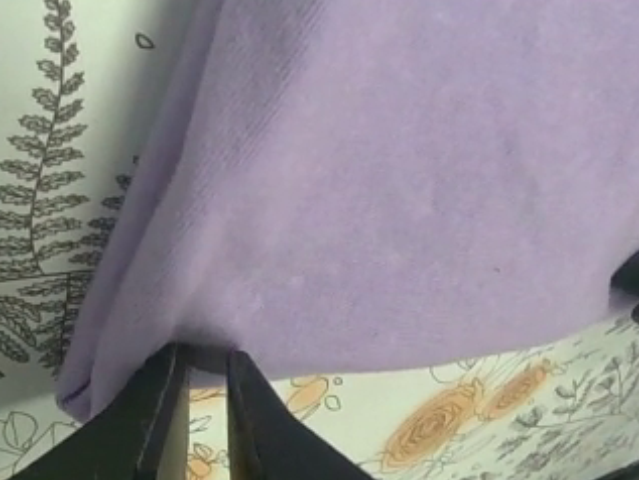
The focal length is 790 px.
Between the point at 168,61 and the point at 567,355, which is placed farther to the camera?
the point at 567,355

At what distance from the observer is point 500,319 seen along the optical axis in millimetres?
192

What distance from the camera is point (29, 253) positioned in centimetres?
11.4

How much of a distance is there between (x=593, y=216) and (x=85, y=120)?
0.125 m

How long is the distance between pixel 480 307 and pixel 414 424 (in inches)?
3.13

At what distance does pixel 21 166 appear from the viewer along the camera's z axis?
10.3 cm

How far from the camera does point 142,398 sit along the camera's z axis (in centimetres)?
10.9

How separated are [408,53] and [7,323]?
0.075 metres

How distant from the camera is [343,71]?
0.114 m

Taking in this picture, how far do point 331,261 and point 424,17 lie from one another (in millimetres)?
46

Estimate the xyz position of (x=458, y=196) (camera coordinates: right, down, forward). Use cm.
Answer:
(2.6, -0.8, 15.4)

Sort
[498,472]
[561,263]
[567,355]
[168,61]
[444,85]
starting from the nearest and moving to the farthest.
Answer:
[168,61]
[444,85]
[561,263]
[567,355]
[498,472]

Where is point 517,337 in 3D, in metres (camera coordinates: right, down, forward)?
(0.049, 0.025, 0.206)

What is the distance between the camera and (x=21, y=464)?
0.475 ft

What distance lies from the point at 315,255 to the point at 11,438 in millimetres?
65

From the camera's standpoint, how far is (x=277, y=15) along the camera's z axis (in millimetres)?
100

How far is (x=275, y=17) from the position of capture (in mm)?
100

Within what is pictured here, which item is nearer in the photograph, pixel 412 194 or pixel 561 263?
pixel 412 194

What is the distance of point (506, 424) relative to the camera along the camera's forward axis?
0.303 m

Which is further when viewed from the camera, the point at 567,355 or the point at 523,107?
the point at 567,355

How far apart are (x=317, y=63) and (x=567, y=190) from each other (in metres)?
0.085

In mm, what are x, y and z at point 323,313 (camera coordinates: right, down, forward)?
(0, 14, 152)

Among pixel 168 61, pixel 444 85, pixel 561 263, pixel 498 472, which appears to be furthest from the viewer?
pixel 498 472
